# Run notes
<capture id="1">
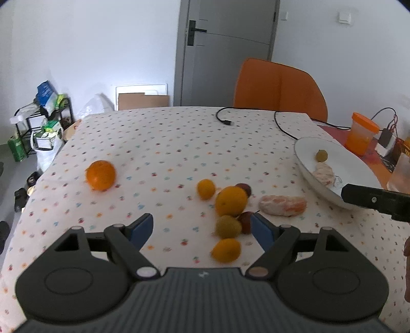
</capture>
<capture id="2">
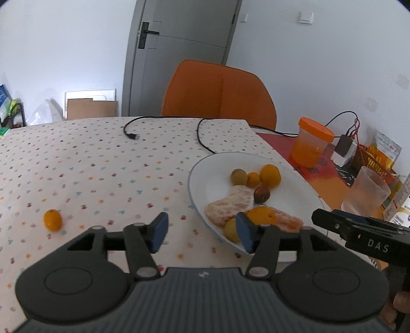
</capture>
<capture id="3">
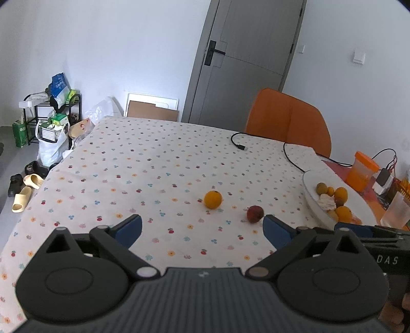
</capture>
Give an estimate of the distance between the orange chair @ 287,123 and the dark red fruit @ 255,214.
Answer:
Roughly 675 millimeters in a straight line.
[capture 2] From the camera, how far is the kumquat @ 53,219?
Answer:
Estimated at 158 millimeters.
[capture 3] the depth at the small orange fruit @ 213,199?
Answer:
I'd say 260 millimeters.
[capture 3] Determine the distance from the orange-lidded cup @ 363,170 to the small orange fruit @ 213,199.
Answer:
Just about 512 millimeters.
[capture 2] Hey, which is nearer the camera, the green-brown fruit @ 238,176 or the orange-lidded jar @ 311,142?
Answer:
The green-brown fruit, it seems.
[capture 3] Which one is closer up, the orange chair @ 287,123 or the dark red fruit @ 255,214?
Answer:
The dark red fruit, it seems.
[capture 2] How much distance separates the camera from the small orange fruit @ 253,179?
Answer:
I'd estimate 292 millimeters.
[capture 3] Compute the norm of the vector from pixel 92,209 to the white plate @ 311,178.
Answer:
Around 406 millimeters, point to point.
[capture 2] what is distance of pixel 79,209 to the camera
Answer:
Around 200 millimeters.
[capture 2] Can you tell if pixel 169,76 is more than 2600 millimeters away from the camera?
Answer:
No.
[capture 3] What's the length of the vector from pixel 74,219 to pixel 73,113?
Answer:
Roughly 1724 millimeters in a straight line.
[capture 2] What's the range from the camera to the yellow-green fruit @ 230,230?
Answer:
About 197 millimeters from the camera.
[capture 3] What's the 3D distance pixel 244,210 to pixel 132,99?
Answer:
Roughly 1574 millimeters.
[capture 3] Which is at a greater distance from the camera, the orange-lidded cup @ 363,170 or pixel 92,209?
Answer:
Farther: the orange-lidded cup @ 363,170
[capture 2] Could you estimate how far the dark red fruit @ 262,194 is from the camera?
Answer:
I'd say 264 millimeters.
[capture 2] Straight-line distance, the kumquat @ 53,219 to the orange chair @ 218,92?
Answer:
Around 691 millimeters, point to point.
